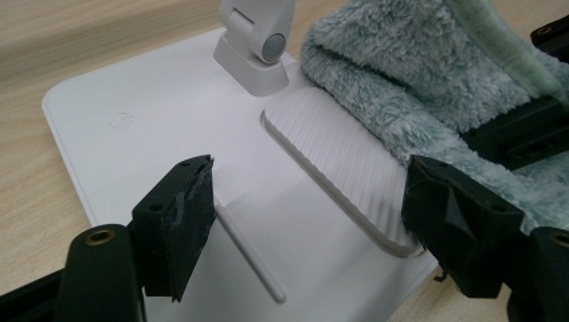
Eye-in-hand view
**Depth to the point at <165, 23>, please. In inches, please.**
~8.3 inches.

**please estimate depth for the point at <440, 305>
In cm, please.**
~10.5 centimeters.

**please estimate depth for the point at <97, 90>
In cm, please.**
~14.8 centimeters.

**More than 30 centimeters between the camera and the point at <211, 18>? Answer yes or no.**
No.

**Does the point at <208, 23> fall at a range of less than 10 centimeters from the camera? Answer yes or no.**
No.

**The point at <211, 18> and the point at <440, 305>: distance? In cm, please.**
~22.9 centimeters.

